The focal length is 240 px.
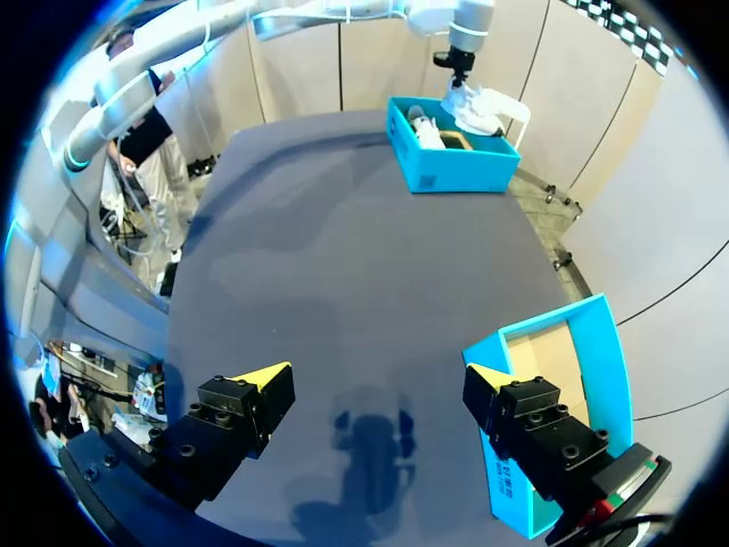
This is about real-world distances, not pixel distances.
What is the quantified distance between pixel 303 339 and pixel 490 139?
0.76 meters

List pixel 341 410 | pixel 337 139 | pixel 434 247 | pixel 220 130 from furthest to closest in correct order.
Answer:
pixel 220 130 → pixel 337 139 → pixel 434 247 → pixel 341 410

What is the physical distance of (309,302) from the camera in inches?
17.59

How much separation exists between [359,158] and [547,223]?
1814 mm

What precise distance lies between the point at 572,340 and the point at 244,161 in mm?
1104

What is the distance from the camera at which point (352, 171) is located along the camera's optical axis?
24.72 inches

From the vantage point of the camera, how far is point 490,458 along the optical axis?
302 mm

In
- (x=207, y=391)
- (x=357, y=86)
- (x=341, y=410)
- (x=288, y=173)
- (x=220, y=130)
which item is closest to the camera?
(x=207, y=391)

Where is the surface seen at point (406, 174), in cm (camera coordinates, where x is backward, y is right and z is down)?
(-61.3, 7.2, -29.0)

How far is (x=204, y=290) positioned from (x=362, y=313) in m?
0.37

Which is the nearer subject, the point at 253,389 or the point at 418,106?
the point at 253,389

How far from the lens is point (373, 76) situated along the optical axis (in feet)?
4.28

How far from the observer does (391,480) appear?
304 millimetres

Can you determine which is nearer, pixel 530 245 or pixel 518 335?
pixel 518 335

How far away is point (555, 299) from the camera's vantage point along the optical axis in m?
0.48

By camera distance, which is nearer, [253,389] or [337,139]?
[253,389]

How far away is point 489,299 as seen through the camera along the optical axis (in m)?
0.47

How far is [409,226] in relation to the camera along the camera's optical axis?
543 mm

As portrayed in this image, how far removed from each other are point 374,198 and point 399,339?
0.35 meters

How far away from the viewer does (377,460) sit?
1.054 feet

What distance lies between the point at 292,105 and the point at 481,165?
178.5cm

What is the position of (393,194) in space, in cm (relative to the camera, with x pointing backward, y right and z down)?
(-59.0, 3.5, -22.2)

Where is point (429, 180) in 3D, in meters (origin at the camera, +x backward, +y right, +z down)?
(-0.561, 0.127, -0.252)
